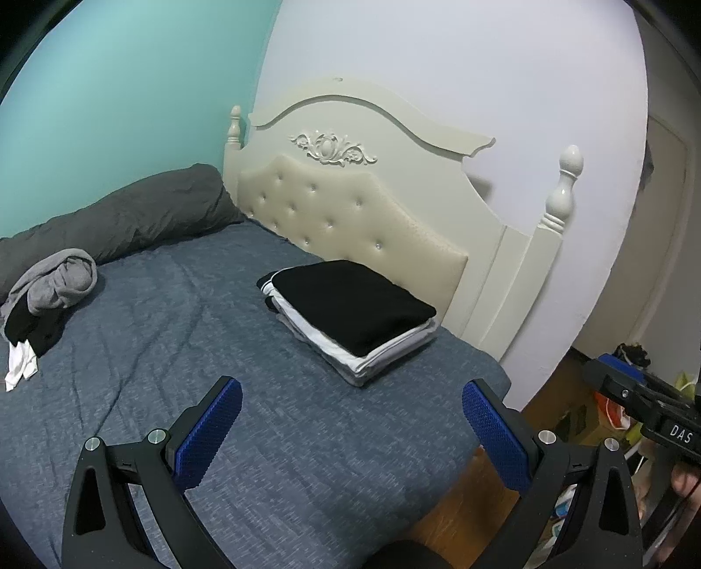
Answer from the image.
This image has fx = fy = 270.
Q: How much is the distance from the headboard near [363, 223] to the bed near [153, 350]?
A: 67.2 centimetres.
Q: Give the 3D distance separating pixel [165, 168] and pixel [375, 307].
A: 122.0 centimetres.
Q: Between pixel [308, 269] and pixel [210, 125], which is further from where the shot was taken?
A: Pixel [210, 125].
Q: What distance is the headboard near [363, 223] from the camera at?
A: 78.2 centimetres.
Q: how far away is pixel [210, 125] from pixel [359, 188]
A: 94.7 centimetres.
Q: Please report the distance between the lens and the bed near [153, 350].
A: 49.3 centimetres.
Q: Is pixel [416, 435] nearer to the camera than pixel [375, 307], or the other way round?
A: Pixel [416, 435].
